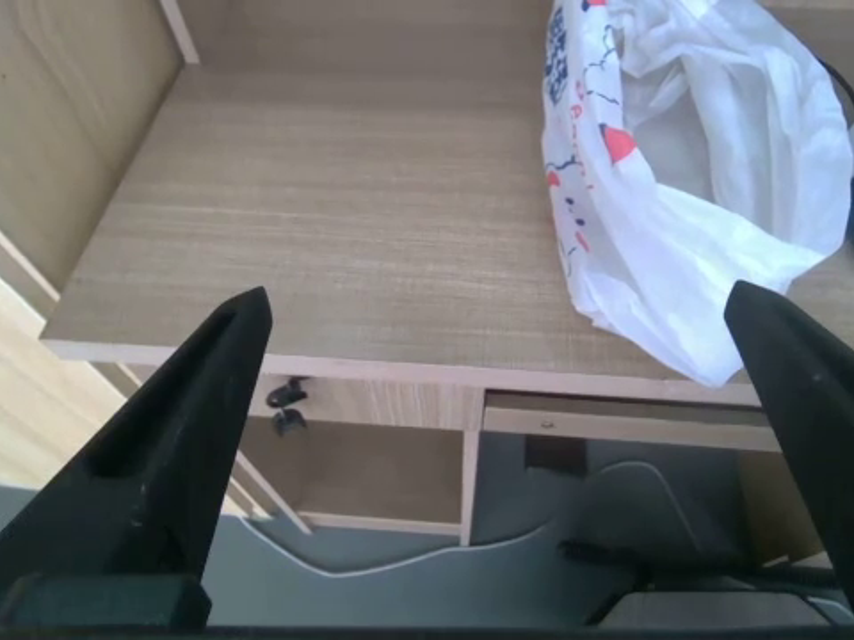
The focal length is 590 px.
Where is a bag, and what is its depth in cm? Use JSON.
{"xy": [700, 150], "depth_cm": 48.8}
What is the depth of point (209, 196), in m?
0.48
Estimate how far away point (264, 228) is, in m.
0.46
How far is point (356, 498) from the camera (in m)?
0.92
